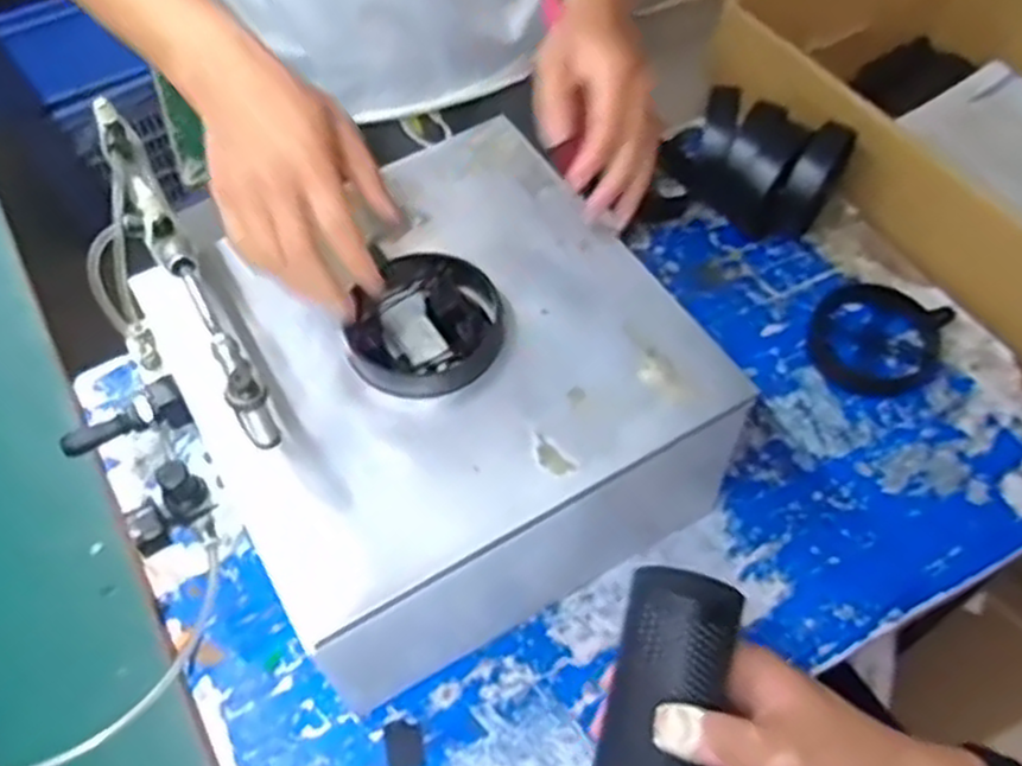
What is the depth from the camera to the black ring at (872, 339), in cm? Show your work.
Opposite edges: (810, 318), (954, 318)
True span across the view ≈ 11.8 cm
Apparent span = 954 − 810 = 144 px
Focal length ≈ 890 px
Distance = focal length × true span ÷ apparent span = 890 × 11.8 ÷ 144 = 72.9 cm
